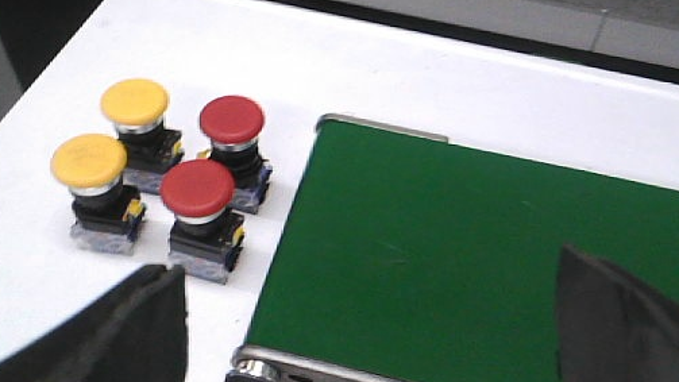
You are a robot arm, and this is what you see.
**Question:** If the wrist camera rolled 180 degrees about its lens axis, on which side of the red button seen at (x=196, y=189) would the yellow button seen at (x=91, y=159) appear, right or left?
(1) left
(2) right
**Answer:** 2

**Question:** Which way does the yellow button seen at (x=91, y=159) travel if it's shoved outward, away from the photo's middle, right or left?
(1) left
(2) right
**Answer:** 1

